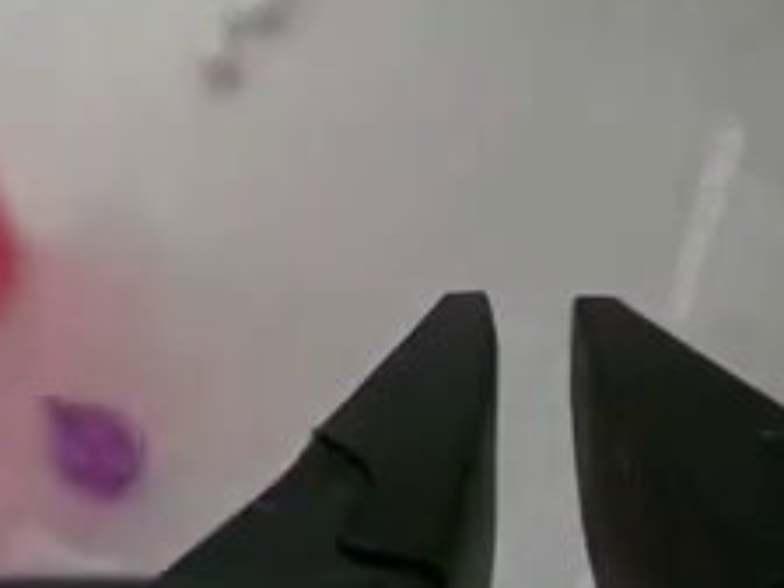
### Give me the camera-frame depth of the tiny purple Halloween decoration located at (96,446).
21.2 cm

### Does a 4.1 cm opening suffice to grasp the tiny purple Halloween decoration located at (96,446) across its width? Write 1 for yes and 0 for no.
1

